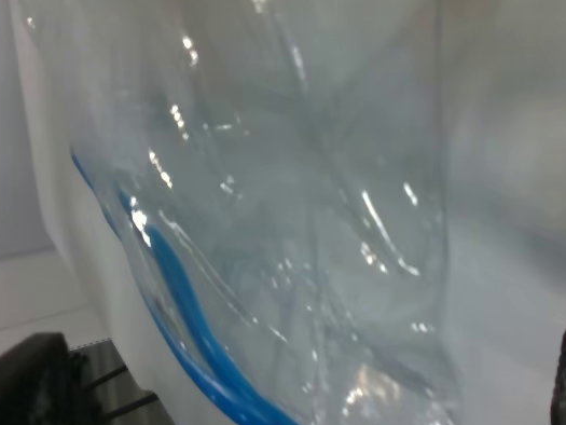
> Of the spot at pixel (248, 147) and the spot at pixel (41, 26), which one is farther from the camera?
spot at pixel (41, 26)
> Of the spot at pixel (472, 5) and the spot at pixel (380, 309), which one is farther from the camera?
spot at pixel (380, 309)
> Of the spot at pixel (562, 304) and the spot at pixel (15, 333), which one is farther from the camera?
spot at pixel (562, 304)
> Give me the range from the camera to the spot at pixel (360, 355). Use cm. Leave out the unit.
23
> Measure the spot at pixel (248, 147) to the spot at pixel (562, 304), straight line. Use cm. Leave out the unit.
15
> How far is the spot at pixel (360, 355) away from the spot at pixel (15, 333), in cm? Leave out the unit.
15
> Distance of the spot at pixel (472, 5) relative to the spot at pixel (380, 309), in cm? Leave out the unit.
10
